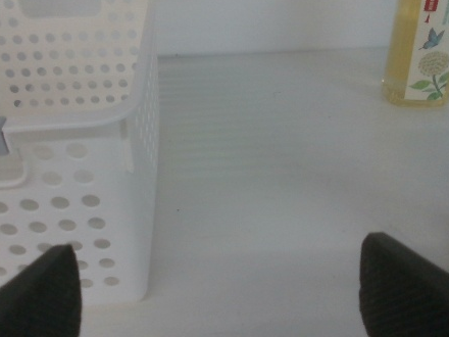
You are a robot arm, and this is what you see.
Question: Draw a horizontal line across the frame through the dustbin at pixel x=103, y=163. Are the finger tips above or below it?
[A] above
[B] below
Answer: B

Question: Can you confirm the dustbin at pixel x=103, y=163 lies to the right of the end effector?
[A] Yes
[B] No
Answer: B

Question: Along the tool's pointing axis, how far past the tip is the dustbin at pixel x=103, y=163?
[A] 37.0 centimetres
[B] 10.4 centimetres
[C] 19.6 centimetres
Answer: B

